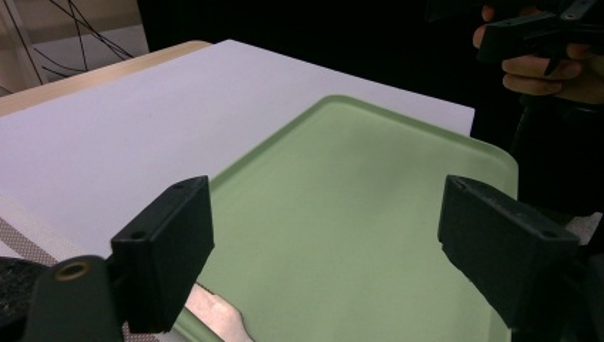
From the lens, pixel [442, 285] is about 24.6 centimetres away.
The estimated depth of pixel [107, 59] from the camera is 149.6 centimetres.
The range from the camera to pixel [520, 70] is 25.6 centimetres.
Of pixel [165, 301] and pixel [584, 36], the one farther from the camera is pixel [584, 36].
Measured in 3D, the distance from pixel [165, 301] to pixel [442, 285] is 23.8 centimetres.
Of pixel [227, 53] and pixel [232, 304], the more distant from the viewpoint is pixel [227, 53].
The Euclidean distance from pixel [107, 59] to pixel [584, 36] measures 178.3 centimetres.
